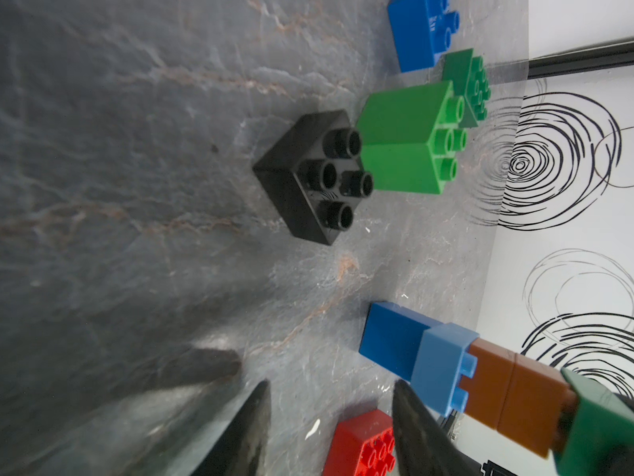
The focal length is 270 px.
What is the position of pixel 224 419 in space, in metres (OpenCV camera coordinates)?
(-0.033, 0.060, 0.095)

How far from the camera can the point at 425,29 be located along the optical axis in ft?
0.424

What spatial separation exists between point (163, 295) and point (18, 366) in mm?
27

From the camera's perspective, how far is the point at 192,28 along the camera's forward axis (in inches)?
2.69

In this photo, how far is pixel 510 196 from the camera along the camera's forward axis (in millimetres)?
651

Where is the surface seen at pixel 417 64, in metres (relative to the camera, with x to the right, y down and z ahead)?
(0.055, -0.089, 0.144)

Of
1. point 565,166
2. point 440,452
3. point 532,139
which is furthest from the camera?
point 532,139

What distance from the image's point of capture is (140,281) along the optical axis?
2.70 inches

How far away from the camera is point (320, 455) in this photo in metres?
0.152

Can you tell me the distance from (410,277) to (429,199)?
64 mm

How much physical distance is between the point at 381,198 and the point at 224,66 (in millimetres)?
107

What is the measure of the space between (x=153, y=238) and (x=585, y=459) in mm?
168

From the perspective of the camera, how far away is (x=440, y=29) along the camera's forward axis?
5.25 inches

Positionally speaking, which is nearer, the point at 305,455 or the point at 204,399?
the point at 204,399

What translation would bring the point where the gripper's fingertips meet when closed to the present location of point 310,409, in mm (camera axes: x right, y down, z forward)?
(-8, 31, 41)

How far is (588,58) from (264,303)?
0.873 metres

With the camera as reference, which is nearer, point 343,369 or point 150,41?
point 150,41

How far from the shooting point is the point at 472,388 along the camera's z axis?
0.124m

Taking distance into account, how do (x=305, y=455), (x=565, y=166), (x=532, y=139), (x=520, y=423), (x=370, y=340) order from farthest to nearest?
(x=532, y=139), (x=565, y=166), (x=370, y=340), (x=305, y=455), (x=520, y=423)

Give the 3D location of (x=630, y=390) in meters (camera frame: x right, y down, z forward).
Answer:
(0.636, 0.290, 0.501)

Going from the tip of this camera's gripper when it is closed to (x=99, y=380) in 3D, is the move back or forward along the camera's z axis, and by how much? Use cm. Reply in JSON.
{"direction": "back", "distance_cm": 2.9}

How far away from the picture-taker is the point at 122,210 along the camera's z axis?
0.209 feet

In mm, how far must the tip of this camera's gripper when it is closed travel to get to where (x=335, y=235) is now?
52

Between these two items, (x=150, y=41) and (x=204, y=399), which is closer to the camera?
(x=150, y=41)

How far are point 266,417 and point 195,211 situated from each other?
6.5 centimetres

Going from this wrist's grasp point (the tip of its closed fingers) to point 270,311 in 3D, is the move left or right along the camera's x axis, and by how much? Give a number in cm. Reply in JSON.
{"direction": "left", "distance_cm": 2.3}

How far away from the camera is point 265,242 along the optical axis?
9.7cm
